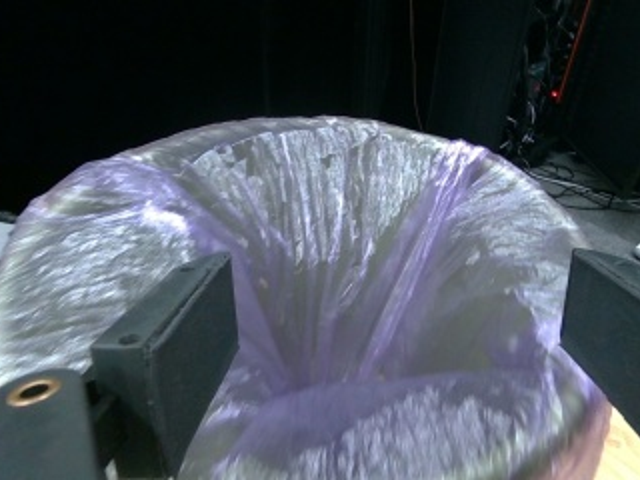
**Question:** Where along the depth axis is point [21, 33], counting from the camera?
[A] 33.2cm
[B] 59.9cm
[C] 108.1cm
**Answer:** C

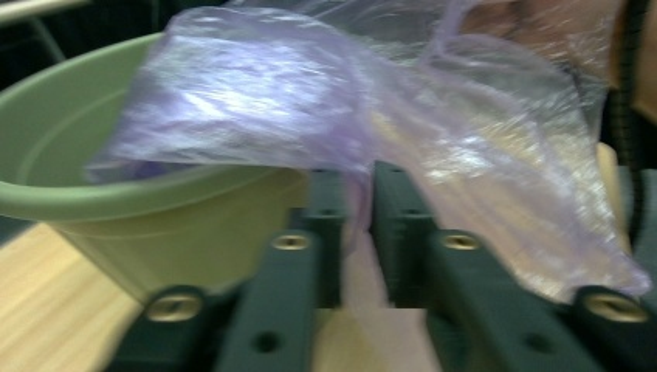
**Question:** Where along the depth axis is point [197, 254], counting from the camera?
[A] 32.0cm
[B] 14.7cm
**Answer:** B

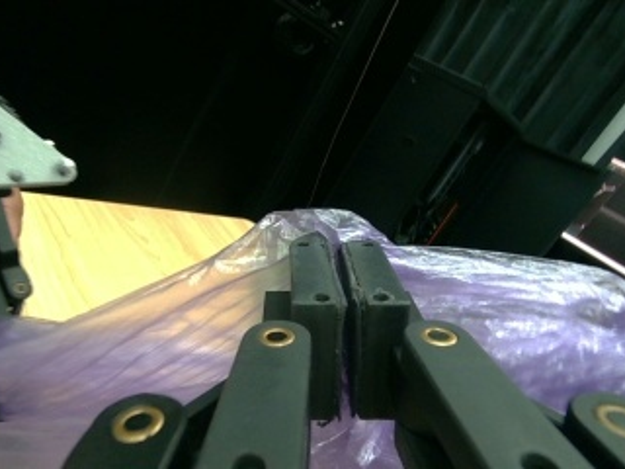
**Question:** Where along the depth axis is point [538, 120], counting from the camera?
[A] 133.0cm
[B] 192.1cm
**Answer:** B

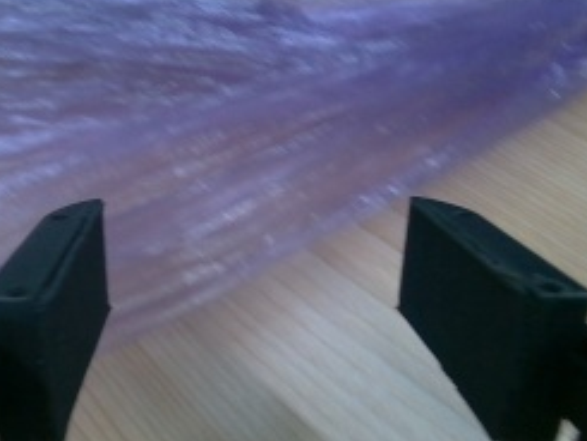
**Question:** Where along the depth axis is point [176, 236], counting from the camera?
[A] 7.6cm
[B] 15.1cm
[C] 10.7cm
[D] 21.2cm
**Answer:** B

